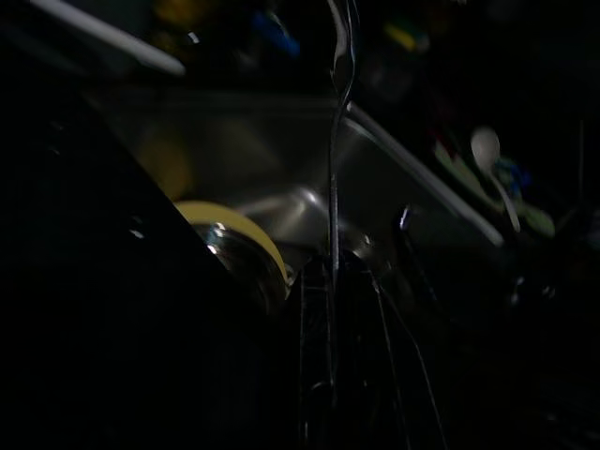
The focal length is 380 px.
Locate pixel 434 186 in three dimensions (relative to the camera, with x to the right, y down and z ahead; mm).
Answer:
(220, -60, 634)

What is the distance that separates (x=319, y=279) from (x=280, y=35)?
1.408ft

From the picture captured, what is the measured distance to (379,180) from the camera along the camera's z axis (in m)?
0.660

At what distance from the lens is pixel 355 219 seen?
0.687 m

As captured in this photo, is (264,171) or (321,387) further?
(264,171)

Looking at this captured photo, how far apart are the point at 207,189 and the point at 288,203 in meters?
0.169

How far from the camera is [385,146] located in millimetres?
650

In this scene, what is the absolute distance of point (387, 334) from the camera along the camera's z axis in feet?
0.245

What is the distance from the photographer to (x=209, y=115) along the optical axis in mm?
435

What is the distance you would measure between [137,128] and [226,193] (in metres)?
0.209

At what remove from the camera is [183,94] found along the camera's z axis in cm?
39.9

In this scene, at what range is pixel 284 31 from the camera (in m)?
0.451

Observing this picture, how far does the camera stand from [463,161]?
25.60 inches

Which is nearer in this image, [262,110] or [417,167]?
[262,110]

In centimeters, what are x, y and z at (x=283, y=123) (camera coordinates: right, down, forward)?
(-2.8, -14.0, 53.8)

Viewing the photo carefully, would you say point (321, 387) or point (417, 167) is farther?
point (417, 167)

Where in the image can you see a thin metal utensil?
[335,141]

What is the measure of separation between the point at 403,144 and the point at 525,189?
0.215 m
